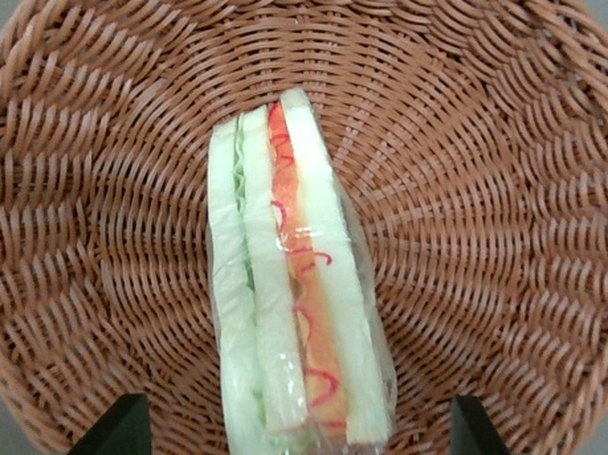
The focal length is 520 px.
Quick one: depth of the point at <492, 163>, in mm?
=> 239
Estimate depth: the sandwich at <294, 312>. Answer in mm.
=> 161
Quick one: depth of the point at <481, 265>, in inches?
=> 9.6
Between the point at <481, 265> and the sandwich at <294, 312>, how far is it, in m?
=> 0.121
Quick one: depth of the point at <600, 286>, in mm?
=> 209
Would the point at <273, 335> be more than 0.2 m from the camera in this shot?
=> no
